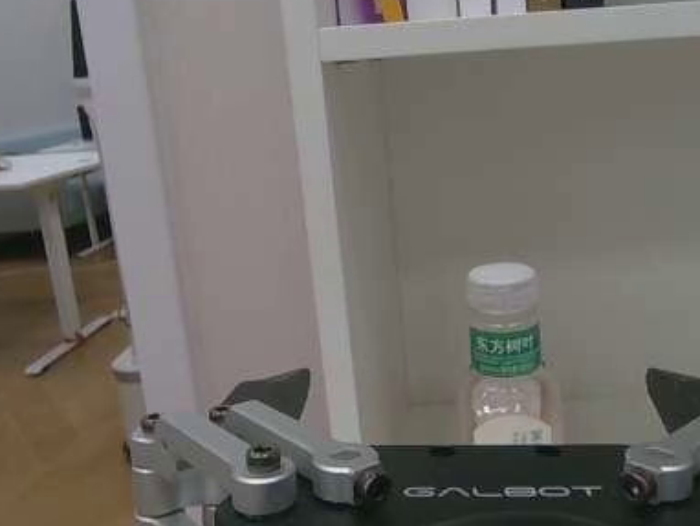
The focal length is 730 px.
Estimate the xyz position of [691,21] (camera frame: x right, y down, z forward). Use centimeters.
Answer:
(17.6, -12.5, 34.8)

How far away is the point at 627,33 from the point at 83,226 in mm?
4729

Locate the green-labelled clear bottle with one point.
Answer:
(504, 354)

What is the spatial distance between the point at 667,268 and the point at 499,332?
0.302 metres

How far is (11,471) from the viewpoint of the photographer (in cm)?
224.7

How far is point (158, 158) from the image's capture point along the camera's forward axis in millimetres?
677

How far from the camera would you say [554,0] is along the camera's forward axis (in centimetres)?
40.5

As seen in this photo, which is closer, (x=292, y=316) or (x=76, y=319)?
(x=292, y=316)

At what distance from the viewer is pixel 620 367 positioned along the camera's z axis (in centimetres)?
65.8

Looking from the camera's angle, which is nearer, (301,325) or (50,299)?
(301,325)

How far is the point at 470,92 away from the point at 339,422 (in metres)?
0.312

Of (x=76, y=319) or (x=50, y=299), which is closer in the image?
(x=76, y=319)

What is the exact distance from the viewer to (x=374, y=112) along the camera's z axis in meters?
0.579

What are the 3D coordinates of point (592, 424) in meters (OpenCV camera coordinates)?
(0.214, 0.142, 0.624)

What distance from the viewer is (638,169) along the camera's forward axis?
0.603 m

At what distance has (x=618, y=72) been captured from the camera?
58.3 centimetres

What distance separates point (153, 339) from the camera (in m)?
0.732

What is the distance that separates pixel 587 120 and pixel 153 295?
0.435 metres
